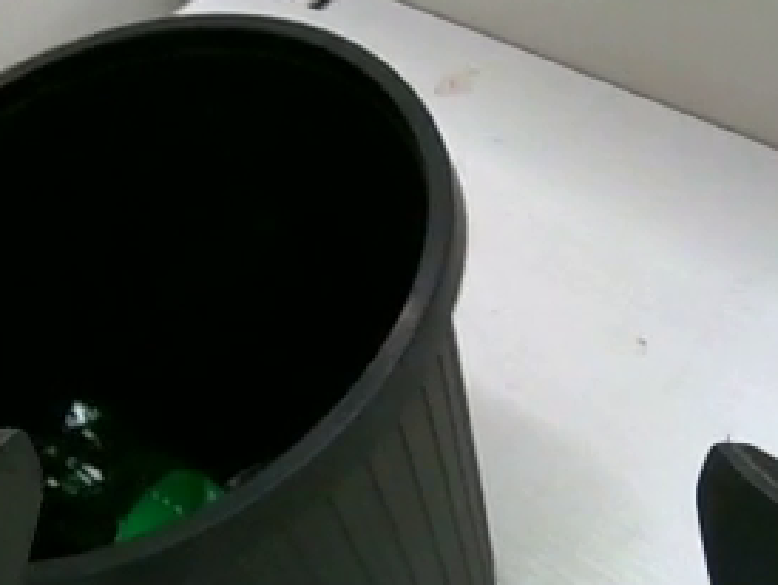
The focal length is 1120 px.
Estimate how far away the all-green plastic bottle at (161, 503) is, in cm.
51.6
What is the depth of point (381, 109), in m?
0.383
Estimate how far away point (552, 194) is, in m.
0.712
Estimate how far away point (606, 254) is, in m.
0.672
